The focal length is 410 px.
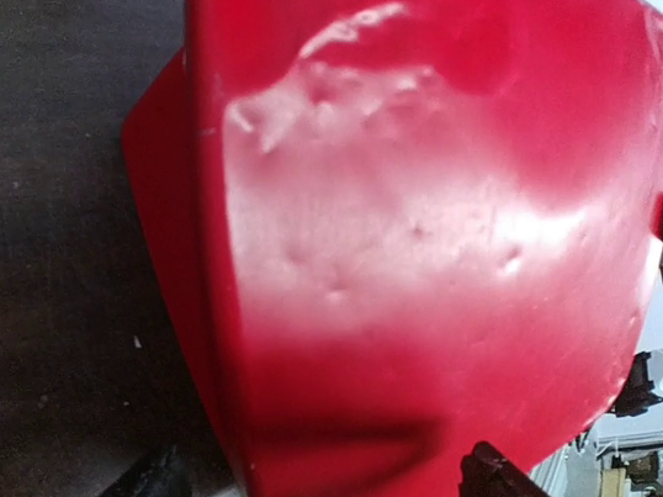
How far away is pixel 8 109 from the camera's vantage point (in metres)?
0.109

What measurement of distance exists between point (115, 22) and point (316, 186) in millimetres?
151

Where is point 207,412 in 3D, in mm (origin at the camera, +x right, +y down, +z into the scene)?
(-46, 61, 141)

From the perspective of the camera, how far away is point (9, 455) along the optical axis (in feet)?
0.283

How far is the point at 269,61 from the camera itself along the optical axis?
61mm

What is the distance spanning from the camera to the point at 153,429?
125 mm

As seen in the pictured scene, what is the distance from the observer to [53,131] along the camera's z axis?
121 millimetres

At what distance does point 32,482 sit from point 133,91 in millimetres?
149

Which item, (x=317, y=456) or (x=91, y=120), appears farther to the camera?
(x=91, y=120)

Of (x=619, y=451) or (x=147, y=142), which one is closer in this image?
(x=147, y=142)

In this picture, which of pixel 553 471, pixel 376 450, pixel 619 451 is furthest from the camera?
pixel 619 451

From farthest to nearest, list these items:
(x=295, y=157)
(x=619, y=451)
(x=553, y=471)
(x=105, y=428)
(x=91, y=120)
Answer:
(x=619, y=451), (x=553, y=471), (x=91, y=120), (x=105, y=428), (x=295, y=157)

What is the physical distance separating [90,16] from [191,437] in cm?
17.7

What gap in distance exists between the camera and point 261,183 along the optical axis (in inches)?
2.57

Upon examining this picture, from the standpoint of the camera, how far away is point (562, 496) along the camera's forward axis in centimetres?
45.1

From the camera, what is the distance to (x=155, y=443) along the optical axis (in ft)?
0.405

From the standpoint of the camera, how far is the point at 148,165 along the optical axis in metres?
0.130

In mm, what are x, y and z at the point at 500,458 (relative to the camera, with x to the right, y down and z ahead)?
(38, 47, 80)

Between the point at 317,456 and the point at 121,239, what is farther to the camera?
the point at 121,239

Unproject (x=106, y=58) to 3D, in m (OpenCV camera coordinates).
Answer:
(-0.093, -0.079, 0.143)

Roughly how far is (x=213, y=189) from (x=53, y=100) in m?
0.113

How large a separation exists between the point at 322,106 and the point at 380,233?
2.6 cm

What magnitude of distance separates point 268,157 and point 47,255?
0.096m
